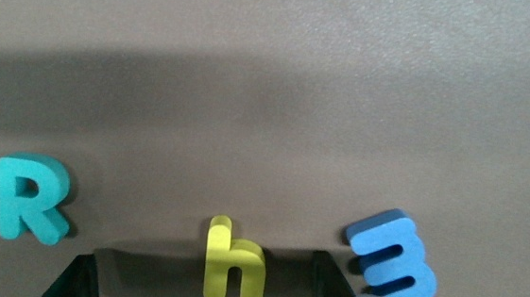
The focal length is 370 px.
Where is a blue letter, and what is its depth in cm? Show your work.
Pixel: (393, 261)
Edge pixels: (363, 274), (424, 249)
Size in the image = √((424 − 363)² + (274 − 249)²) = 66 px
Physical size ≈ 2.4 cm
Depth = focal length × physical size / size in the image = 370 × 2.4 / 66 = 13.5 cm
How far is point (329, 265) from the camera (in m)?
0.134
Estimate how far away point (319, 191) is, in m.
0.138
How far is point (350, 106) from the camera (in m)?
0.131
